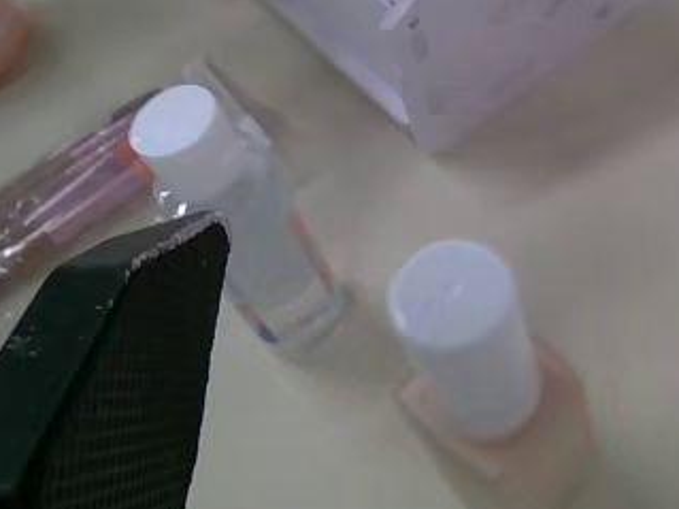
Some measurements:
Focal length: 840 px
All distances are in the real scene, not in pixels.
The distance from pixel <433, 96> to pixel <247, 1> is 0.148 m.
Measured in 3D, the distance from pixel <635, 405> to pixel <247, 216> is 0.123 m.
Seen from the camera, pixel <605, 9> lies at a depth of 0.307 m.
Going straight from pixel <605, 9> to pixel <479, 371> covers 0.196 m.
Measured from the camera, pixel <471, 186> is 0.302 m away.
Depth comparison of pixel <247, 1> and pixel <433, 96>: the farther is pixel <247, 1>.
